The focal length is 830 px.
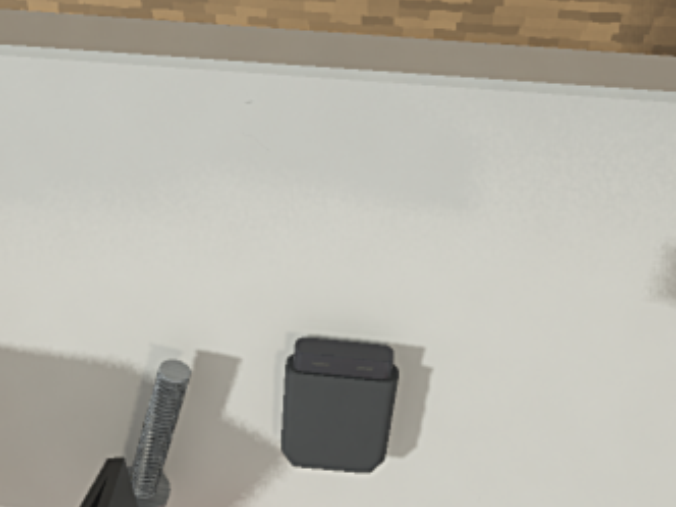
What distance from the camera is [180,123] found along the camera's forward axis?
0.215m

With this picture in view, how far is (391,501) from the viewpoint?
291 millimetres

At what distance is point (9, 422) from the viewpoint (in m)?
0.280

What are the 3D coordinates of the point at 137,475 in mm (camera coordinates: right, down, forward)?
(-65, 72, 270)

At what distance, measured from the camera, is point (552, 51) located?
22.4cm

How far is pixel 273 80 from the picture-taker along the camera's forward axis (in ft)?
0.681

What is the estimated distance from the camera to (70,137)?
8.66 inches

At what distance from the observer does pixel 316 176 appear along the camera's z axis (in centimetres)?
22.1

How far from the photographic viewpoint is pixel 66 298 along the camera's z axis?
0.818 ft
